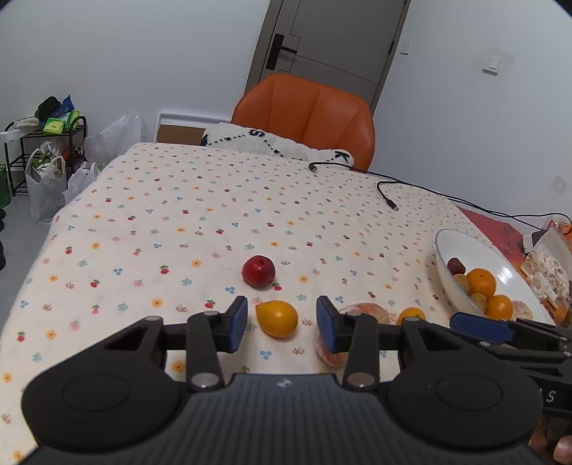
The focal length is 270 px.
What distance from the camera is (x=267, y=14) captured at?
1.142 meters

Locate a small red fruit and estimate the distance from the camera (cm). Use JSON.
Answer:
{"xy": [259, 270], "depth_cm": 19.9}

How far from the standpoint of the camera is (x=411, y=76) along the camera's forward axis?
4.226 feet

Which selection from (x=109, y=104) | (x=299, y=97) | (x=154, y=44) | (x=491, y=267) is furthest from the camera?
(x=109, y=104)

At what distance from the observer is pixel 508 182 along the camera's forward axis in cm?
78.1

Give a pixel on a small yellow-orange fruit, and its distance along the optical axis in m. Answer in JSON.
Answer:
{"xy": [277, 318], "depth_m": 0.167}

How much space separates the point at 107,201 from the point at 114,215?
1.23 inches

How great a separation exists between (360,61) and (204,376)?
6.240 feet

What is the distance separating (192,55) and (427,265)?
1.613m

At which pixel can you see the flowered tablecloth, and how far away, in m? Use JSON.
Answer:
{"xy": [178, 222], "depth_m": 0.246}

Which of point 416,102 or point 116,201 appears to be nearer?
point 116,201

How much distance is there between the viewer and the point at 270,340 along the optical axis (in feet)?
0.558

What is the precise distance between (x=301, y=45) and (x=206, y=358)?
5.707ft

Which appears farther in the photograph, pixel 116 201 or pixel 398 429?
pixel 116 201

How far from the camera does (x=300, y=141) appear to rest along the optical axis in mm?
899

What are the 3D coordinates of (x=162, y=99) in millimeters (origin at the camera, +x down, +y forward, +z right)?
(-851, 1338, -743)

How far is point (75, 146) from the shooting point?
118.7 centimetres

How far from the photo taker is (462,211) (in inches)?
23.34

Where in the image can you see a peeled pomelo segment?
(373, 309)

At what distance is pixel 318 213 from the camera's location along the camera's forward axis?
0.336 m

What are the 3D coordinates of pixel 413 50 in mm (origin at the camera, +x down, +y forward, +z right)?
(-1201, 1228, 821)

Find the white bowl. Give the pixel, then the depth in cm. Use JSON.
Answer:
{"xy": [461, 246], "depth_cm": 32.3}

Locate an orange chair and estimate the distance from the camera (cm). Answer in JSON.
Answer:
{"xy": [304, 118], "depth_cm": 86.9}
